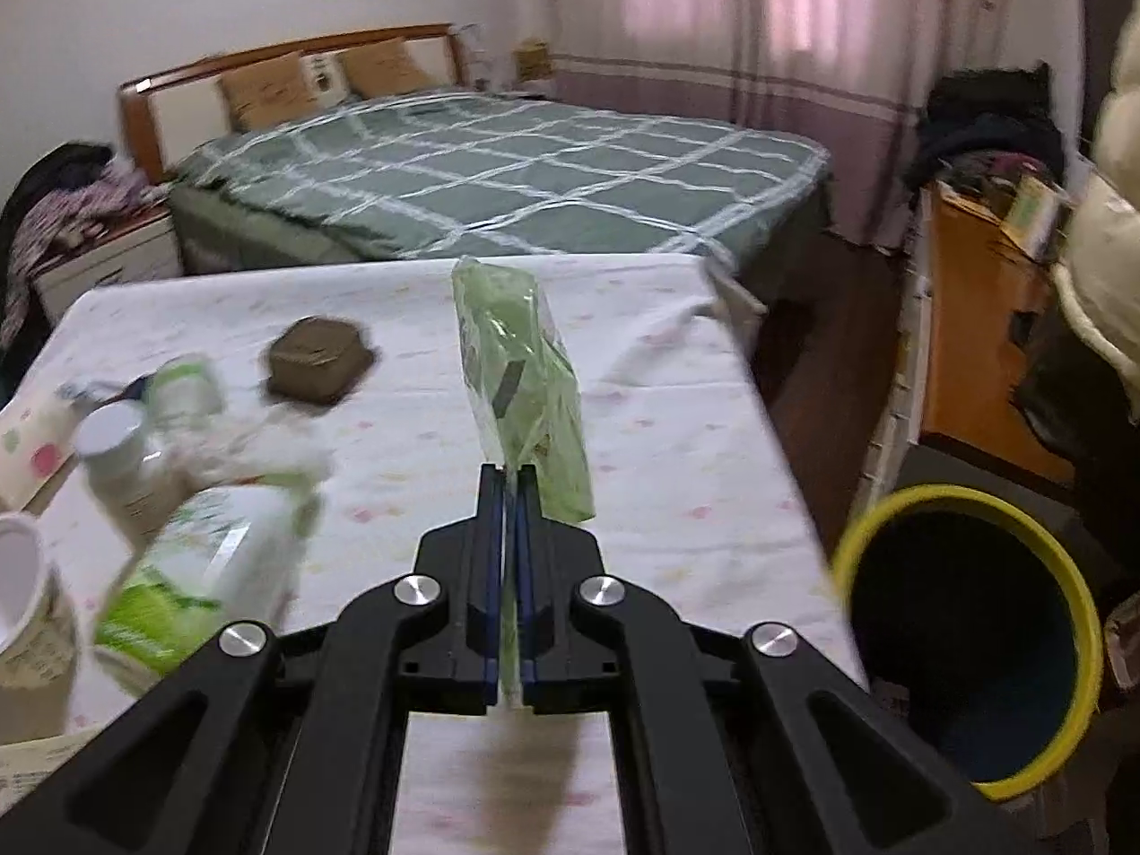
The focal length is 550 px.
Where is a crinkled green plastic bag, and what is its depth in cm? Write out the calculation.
Pixel: (521, 380)
Endpoints: (471, 403), (574, 376)
Span in pixels = √((574 − 471)² + (403 − 376)²) = 106 px
True span ≈ 2.6 cm
Distance = focal length × true span / span in pixels = 550 × 2.6 / 106 = 13.5 cm
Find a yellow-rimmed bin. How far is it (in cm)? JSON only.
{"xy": [915, 588], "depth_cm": 30.0}
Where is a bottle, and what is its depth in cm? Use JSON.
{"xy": [128, 466], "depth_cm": 19.5}
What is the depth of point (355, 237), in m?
1.136
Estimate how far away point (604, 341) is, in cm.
37.5
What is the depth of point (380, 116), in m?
2.214
